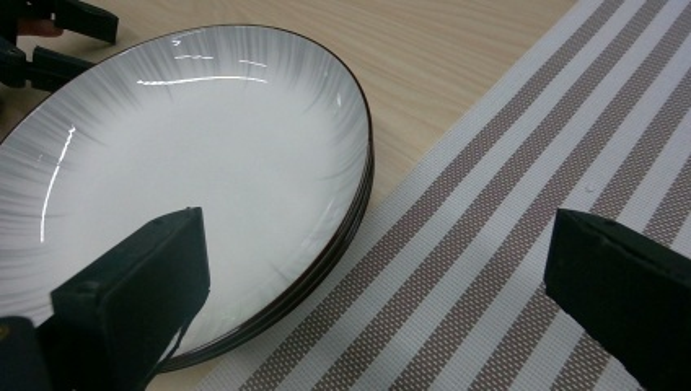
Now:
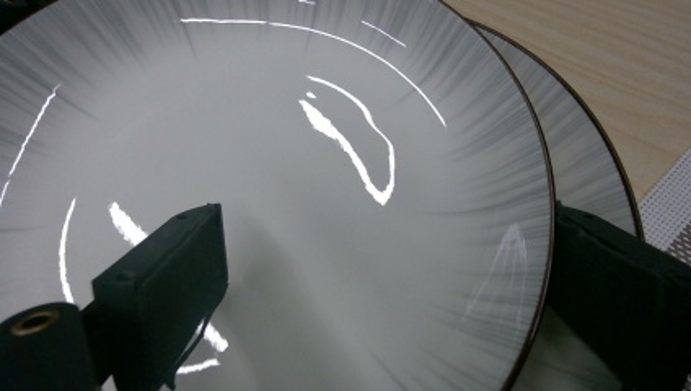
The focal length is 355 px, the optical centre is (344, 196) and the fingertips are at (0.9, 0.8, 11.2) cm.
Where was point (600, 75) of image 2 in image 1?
[410, 83]
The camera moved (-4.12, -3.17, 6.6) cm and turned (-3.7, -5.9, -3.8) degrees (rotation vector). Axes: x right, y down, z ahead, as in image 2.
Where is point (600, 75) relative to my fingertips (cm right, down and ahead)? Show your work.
Same point in image 1: (410, 83)
Lens distortion: small
Without the rotation = (410, 83) rotated by (3.7, 5.9, 3.8) degrees = (459, 60)
Parallax in x = 459 - 600 = -141 px
Pixels from centre = 459 - 344 = 115 px
Depth = (focal length * move right - pixels from centre * move ahead) / parallax = (355 * (-4.12) - 115 * 6.6) / (-141) = (-1462.6 - 759) / (-141) = -2221.6 / (-141) = 15.8 cm
Right of the camera ~ 11.6 cm
Down from the camera ~ -5.4 cm
Offset = (right, down, depth) - fingertips = (11.6, -5.4, 15.8) - (0.9, 0.8, 11.2) = (10.7, -6.2, 4.6) cm
Between the fingers? no
